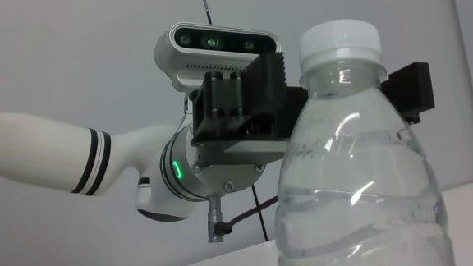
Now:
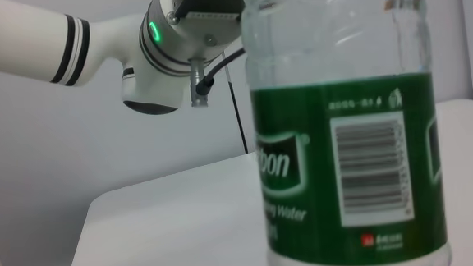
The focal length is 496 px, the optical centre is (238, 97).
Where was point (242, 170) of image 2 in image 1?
[261, 260]
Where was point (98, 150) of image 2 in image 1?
[117, 242]
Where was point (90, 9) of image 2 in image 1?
[113, 104]
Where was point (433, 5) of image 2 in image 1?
[442, 91]
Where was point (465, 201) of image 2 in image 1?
out of view
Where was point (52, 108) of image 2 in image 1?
[74, 201]
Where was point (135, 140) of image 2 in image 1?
[154, 231]
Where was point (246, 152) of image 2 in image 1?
[266, 239]
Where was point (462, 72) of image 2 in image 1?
out of view
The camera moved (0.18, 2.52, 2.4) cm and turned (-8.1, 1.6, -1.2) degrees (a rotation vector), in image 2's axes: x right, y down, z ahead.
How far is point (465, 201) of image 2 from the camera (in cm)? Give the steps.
Match in image 1: out of view, so can't triangulate
Depth by eye ~ 51.9 cm
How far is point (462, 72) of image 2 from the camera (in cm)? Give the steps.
Match in image 1: out of view, so can't triangulate
Depth by eye ~ 78.2 cm
